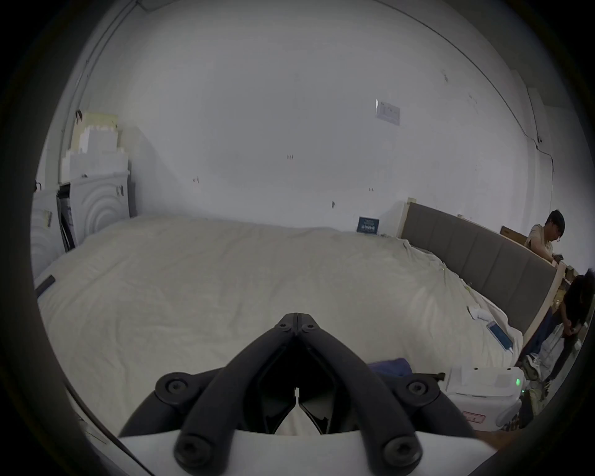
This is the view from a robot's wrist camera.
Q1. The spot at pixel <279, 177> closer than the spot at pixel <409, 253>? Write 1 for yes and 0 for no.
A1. 0

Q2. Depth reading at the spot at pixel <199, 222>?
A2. 98.7 cm

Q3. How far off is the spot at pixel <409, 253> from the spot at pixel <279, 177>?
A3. 94.9 cm

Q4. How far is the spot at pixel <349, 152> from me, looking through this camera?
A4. 109.1 cm

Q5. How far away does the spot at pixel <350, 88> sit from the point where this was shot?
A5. 91.5 cm

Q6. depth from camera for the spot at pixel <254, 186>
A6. 111.8 cm

